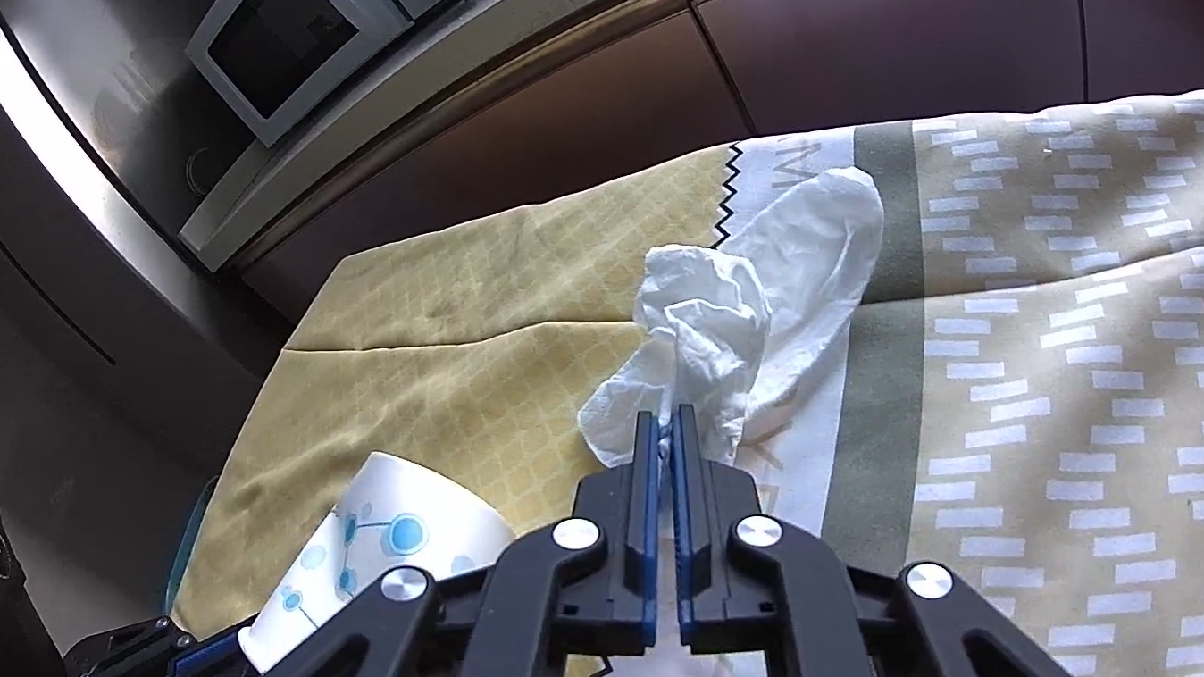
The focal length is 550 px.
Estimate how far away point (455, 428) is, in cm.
20.2
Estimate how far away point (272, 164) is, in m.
0.593
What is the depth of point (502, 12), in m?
0.383
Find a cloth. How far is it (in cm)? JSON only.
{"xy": [1092, 386], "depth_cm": 10.3}
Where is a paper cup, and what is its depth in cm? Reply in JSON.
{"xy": [397, 511], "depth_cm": 12.6}
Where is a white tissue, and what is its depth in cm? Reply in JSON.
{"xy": [735, 321], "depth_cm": 13.9}
